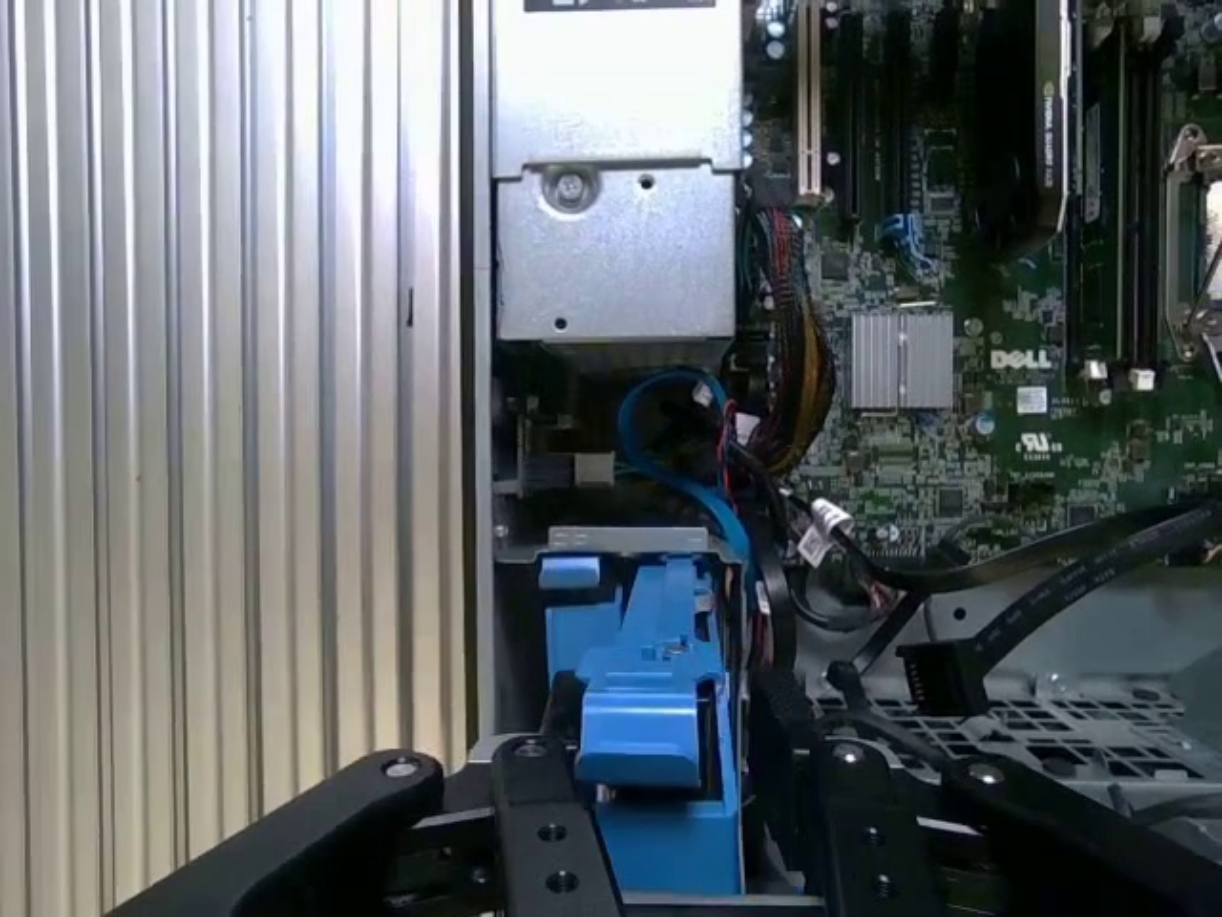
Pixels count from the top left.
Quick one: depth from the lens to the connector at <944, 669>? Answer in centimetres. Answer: 14.5 centimetres
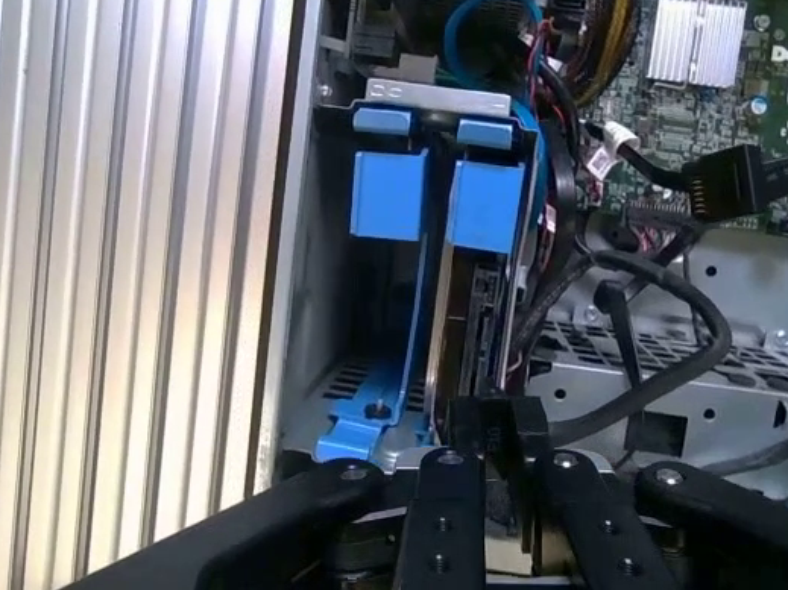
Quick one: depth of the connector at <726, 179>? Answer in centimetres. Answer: 11.7 centimetres
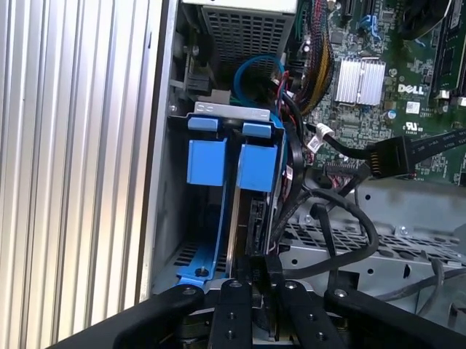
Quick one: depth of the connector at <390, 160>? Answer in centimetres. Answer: 10.3 centimetres
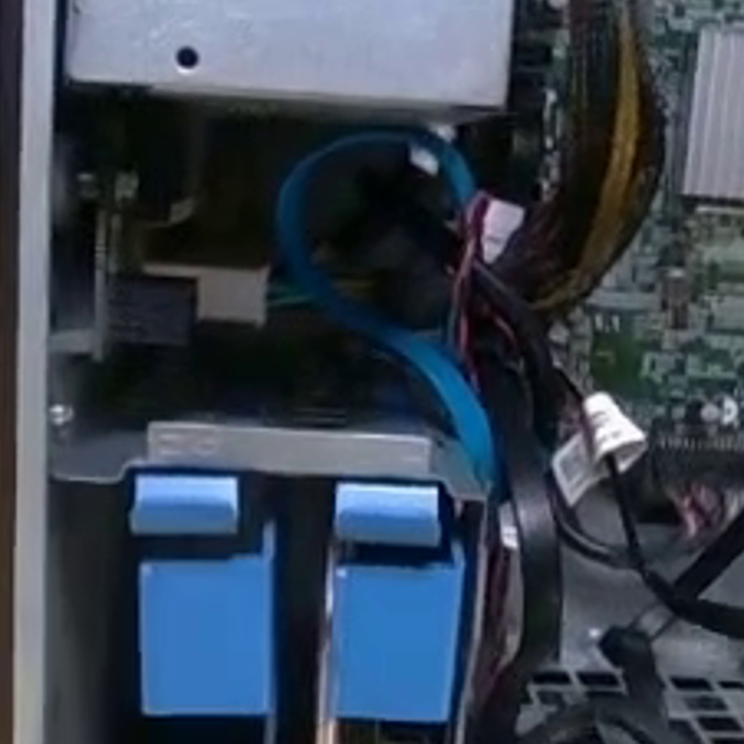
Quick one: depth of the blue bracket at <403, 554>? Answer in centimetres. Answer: 21.0 centimetres
